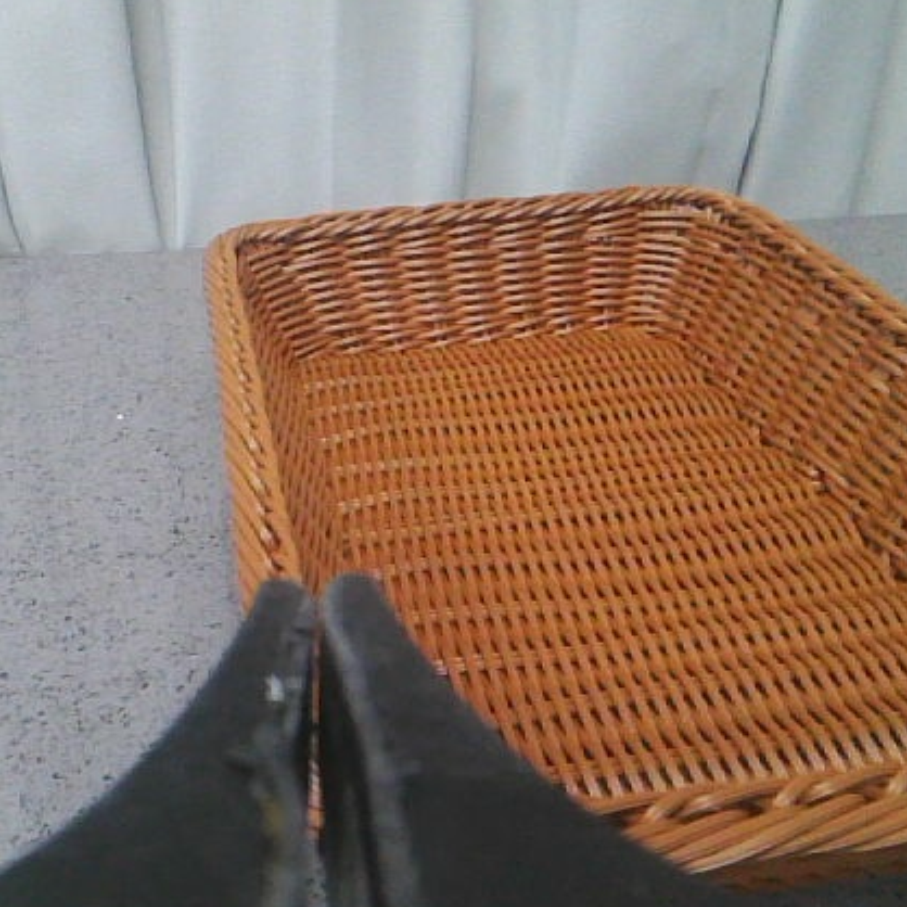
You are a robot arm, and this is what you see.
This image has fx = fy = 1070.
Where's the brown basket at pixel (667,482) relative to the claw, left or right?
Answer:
Right.
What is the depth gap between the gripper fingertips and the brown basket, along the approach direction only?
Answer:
0.246m.
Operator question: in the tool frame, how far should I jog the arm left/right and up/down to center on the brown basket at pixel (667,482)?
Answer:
Right: 0.130m, then down: 0.088m.
